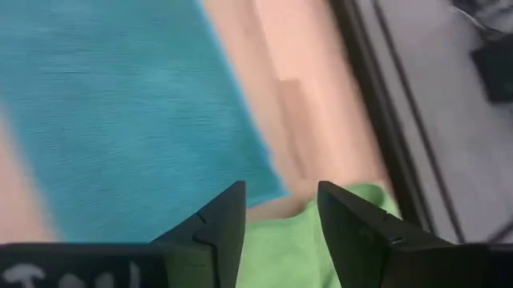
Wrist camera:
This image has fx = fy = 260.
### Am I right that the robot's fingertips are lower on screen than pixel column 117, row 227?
No.

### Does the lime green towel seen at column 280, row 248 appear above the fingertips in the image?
No.

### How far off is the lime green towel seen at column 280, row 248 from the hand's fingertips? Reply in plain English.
Approximately 9.1 cm.

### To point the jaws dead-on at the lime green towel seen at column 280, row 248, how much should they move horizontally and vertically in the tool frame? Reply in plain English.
Move the gripper 0.6 cm right and 7.6 cm down.

